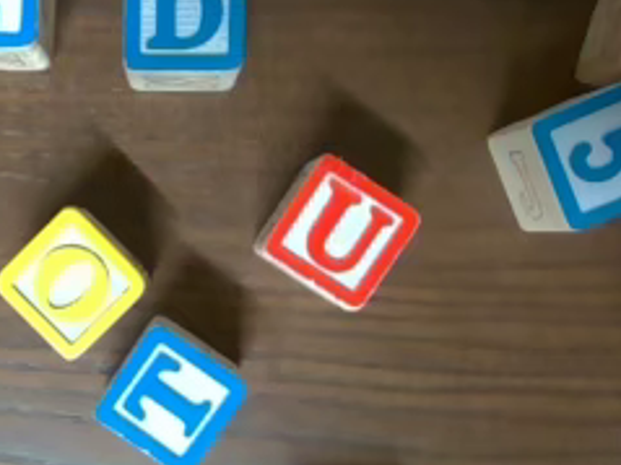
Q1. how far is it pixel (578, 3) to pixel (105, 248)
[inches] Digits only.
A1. 5.9

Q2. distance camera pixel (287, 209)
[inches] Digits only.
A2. 8.8

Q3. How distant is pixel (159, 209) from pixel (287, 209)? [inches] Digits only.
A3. 1.7

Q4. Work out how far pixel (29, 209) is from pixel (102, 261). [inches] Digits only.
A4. 1.6

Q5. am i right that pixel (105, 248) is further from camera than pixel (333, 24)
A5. No.

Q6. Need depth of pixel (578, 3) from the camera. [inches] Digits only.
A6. 10.4

